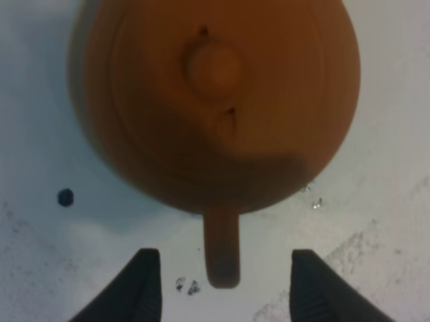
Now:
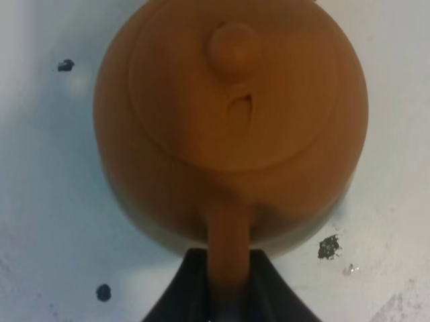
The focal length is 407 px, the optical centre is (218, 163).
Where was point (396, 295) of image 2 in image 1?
[358, 233]
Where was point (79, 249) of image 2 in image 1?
[43, 148]
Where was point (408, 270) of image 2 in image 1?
[373, 210]
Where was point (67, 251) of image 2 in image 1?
[30, 149]
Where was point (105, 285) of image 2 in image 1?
[68, 190]
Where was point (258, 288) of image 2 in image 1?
on the gripper
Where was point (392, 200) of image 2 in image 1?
[371, 142]
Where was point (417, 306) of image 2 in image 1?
[375, 246]
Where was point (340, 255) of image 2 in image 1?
[311, 188]
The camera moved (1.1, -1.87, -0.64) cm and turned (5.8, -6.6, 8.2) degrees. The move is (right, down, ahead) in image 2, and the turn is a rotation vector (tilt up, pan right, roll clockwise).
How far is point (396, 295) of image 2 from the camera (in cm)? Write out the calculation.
Match in image 1: (358, 233)
Lens distortion: small
With the camera's turn undone = (358, 233) rotated by (-5.8, 6.6, -8.2) degrees = (429, 255)
Parallax in y = 255 - 295 = -40 px
Pixels from centre = 255 - 163 = 92 px
Depth = (focal length × move down - pixels from centre × move ahead) / parallax = (407 × (-1.87) - 92 × (-0.64)) / (-40) = (-761.09 - (-58.88)) / (-40) = -702.21 / (-40) = 17.6 cm
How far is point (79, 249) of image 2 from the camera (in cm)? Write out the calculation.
Match in image 1: (43, 148)
Lens distortion: small
With the camera's turn undone = (43, 148) rotated by (-5.8, 6.6, -8.2) degrees = (98, 210)
Parallax in y = 210 - 249 = -39 px
Pixels from centre = 210 - 163 = 47 px
Depth = (focal length × move down - pixels from centre × move ahead) / parallax = (407 × (-1.87) - 47 × (-0.64)) / (-39) = (-761.09 - (-30.08)) / (-39) = -731.01 / (-39) = 18.7 cm
